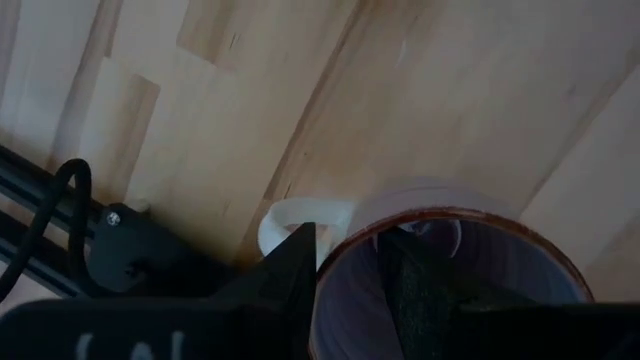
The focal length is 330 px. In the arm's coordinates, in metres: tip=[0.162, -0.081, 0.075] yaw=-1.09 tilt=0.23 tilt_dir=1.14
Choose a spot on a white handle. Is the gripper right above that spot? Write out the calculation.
White handle: at (323, 208)
Spot straight below the gripper: (361, 188)
Error right in the image ≈ -0.023 m
Error up in the image ≈ -0.013 m
Image right, in the arm's axes = (cos(yaw), sin(yaw)) = (cos(-1.09), sin(-1.09)) = (0.462, -0.887)
Image up, in the arm's axes = (-sin(yaw), cos(yaw)) = (0.887, 0.462)
Move = error right × image right + error up × image up = -0.023 × (0.462, -0.887) + (-0.013) × (0.887, 0.462) = (-0.022, 0.014) m
Target = tip + move = (0.162, -0.081) + (-0.022, 0.014) = (0.140, -0.067) m
Distance to move = √((-0.022)² + 0.014²) = 0.026 m
Lined up (within 0.02 m)? 0.026 ≥ 0.02, so no
